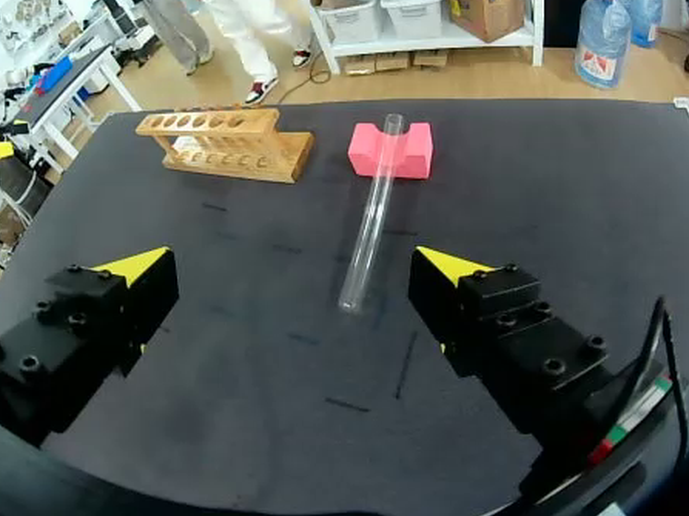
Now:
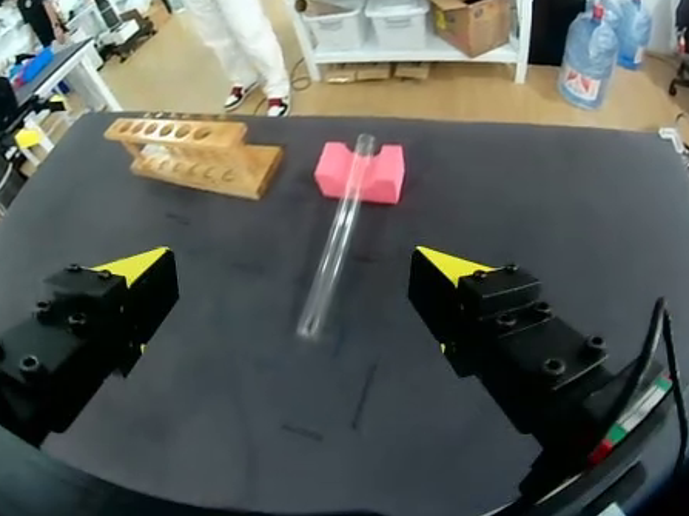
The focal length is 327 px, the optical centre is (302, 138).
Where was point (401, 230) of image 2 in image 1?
[429, 207]
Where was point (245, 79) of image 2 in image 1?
[266, 74]
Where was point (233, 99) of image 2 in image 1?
[254, 95]
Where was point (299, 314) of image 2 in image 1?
[340, 289]
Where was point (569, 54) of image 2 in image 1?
[584, 35]
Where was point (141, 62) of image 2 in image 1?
[159, 65]
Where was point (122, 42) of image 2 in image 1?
[139, 47]
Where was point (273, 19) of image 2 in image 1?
[289, 15]
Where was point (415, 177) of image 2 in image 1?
[442, 154]
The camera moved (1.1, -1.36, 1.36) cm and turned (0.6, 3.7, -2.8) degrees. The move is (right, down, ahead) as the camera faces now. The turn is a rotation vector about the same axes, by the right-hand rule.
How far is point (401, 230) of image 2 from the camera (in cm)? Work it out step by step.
Same point in image 1: (429, 207)
Lens distortion: too large to triangulate
Depth ≈ 28.2 cm
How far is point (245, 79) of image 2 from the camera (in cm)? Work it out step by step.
Same point in image 1: (266, 74)
Lens distortion: small
Without the rotation = (266, 74) rotated by (-0.6, -3.7, 2.8) degrees = (248, 75)
Disparity in y = 75 - 79 = -4 px, too small to triangulate
Depth ≈ 189.1 cm
